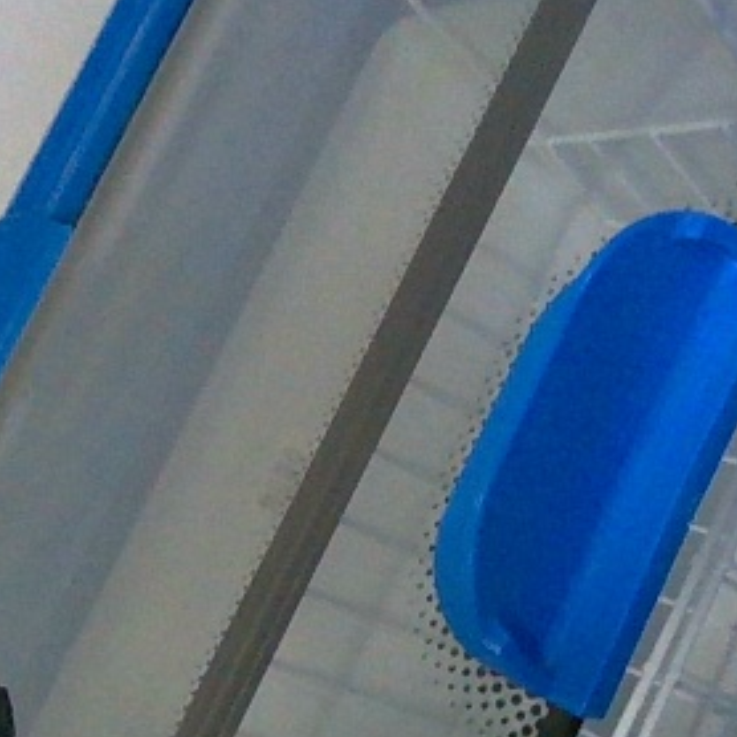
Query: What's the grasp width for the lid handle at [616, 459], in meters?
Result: 0.04 m
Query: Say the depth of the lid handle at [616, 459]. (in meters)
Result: 0.17 m
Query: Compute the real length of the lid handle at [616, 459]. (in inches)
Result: 3 in
